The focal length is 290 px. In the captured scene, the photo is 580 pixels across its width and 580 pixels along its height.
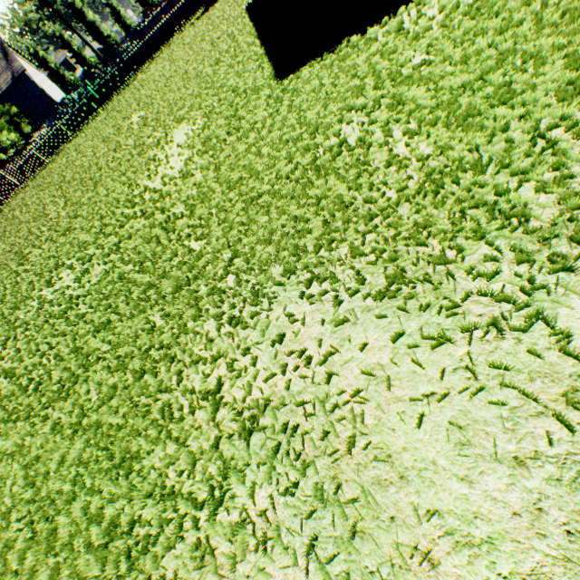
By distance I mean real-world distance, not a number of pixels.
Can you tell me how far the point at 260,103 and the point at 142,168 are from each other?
367cm

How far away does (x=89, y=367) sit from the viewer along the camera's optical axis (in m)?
3.69

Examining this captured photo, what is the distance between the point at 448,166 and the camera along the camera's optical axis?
2480mm

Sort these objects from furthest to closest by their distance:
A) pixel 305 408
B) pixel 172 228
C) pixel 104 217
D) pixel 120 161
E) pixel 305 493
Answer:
pixel 120 161, pixel 104 217, pixel 172 228, pixel 305 408, pixel 305 493

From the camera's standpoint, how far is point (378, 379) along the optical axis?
6.29 ft

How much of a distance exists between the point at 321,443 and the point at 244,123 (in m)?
5.42

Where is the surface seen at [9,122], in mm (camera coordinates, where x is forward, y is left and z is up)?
(29734, 28759, 17144)

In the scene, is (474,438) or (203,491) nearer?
(474,438)

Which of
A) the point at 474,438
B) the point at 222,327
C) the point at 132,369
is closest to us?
the point at 474,438

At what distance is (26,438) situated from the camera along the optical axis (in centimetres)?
359

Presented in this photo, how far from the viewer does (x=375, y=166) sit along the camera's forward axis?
297 cm

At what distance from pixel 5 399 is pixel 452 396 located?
19.9 feet

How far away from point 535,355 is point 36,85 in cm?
6452

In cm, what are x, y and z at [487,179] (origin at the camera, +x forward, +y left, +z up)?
(223, -152, 85)

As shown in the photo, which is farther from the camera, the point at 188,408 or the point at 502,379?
the point at 188,408

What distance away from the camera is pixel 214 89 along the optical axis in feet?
24.3

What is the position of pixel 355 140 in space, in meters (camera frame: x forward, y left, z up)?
(3.24, -0.73, 1.66)

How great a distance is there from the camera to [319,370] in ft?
7.09

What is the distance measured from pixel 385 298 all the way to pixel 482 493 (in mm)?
1222

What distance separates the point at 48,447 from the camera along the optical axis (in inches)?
129

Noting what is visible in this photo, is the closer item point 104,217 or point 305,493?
point 305,493

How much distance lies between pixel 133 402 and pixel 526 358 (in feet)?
11.0

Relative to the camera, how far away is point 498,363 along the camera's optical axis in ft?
5.17
